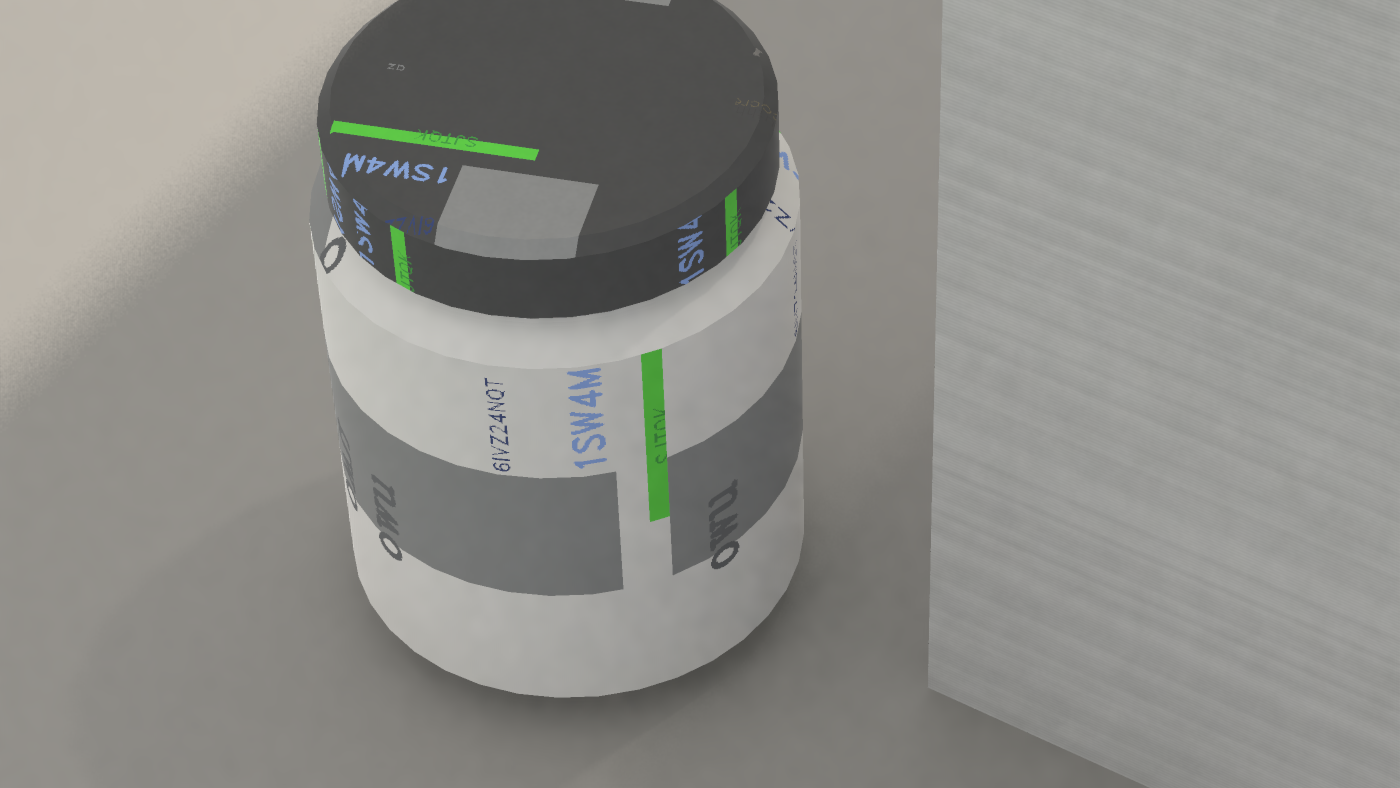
Depth to the jar at (563, 334), please. Answer in a sentence. Answer: Its depth is about 53.3 centimeters.
Which lies at a shorter distance from the camera: the spot at pixel (315, 348) or the spot at pixel (674, 432)? Answer in a sentence. Answer: The spot at pixel (674, 432) is closer.
The spot at pixel (1123, 225) is how far from the camera? Answer in a sentence. Answer: Its depth is about 50.1 centimeters.
State how much farther from the camera the spot at pixel (366, 10) is than the spot at pixel (1305, 364). Tell me briefly. Answer: 21.1 centimeters.
If I'm looking through this camera, how far away is the spot at pixel (535, 567)? Answer in a sentence. Answer: The spot at pixel (535, 567) sits about 56.2 centimeters away.
What is the distance between the jar at (563, 334) and the spot at pixel (1305, 364), measured point to point? Answer in a sentence. Answer: They're about 10.3 centimeters apart.
Calculate the distance from the spot at pixel (1123, 225) to the spot at pixel (315, 348). Tell me briefly. Answer: About 18.9 centimeters, straight-line.
I'd like the distance from the camera to the spot at pixel (918, 359). Tell me briefly. Answer: Around 64.0 centimeters.
